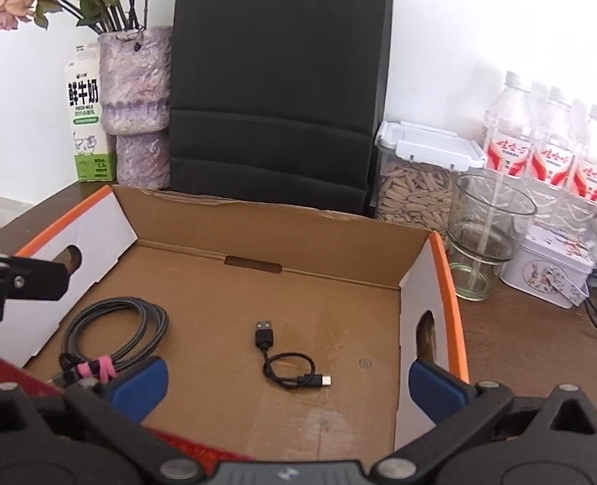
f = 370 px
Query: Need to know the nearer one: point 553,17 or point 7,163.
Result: Point 553,17
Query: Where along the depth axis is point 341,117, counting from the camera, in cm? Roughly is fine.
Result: 37 cm
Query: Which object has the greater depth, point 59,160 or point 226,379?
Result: Point 59,160
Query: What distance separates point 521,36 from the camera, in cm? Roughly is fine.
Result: 35 cm
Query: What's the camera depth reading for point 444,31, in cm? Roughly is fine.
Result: 39 cm
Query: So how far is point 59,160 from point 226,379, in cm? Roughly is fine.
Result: 73 cm
